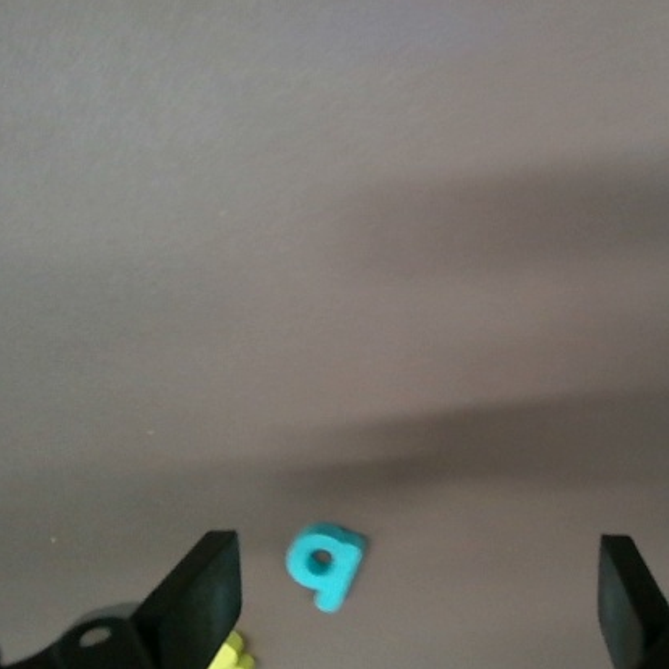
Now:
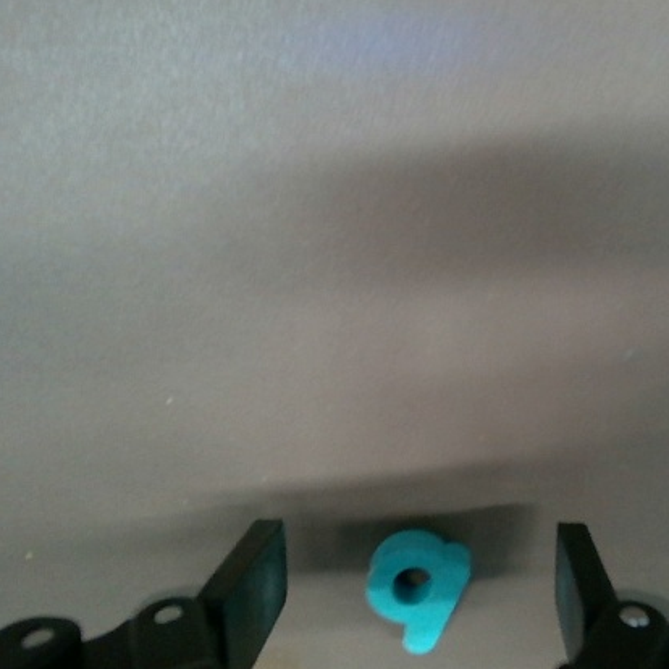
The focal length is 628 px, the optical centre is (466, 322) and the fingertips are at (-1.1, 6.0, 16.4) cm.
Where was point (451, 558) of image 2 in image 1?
[348, 543]
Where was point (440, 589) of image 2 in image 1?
[340, 565]
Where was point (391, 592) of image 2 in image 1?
[306, 566]
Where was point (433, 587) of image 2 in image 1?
[336, 564]
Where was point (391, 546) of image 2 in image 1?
[307, 533]
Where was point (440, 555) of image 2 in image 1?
[339, 540]
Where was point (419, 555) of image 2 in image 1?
[325, 541]
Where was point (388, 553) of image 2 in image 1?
[304, 538]
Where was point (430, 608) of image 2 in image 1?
[335, 578]
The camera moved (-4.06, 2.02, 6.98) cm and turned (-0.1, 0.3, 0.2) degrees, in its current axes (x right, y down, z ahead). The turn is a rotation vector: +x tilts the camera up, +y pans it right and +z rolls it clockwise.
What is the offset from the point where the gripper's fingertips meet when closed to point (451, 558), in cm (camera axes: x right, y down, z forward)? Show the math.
Match in image 1: (348, 543)
Lens distortion: small
Corrected for the turn = (348, 543) rotated by (0.1, -0.3, -0.2) degrees = (345, 542)
Disparity in x = 345 − 451 = -106 px
Pixels from centre = 345 − 466 = -121 px
Depth = (focal length × move right − pixels from centre × move ahead) / disparity = (628 × (-4.06) − (-121) × 6.98) / (-106) = (-2549.68 − (-844.58)) / (-106) = -1705.1 / (-106) = 16.1 cm
Right of the camera = (x − centre x) × depth / focal length = (451 − 466) × 16.1 / 628 = -0.4 cm
Down from the camera = (y − centre y) × depth / focal length = (558 − 322) × 16.1 / 628 = 6.1 cm
From the fingertips = (right, down, depth) − fingertips = (-0.4, 6.1, 16.1) − (-1.1, 6.0, 16.4) = (0.7, 0.1, -0.3) cm
Would the fingertips close on that exact spot? yes
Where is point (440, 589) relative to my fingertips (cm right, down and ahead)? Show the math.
Match in image 1: (340, 565)
Lens distortion: small
Corrected for the turn = (340, 565) rotated by (0.1, -0.3, -0.2) degrees = (338, 564)
Disparity in x = 338 − 440 = -102 px
Pixels from centre = 338 − 466 = -128 px
Depth = (focal length × move right − pixels from centre × move ahead) / disparity = (628 × (-4.06) − (-128) × 6.98) / (-102) = (-2549.68 − (-893.44)) / (-102) = -1656.24 / (-102) = 16.2 cm
Right of the camera = (x − centre x) × depth / focal length = (440 − 466) × 16.2 / 628 = -0.7 cm
Down from the camera = (y − centre y) × depth / focal length = (589 − 322) × 16.2 / 628 = 6.9 cm
From the fingertips = (right, down, depth) − fingertips = (-0.7, 6.9, 16.2) − (-1.1, 6.0, 16.4) = (0.4, 0.9, -0.2) cm
Would the fingertips close on that exact spot? yes
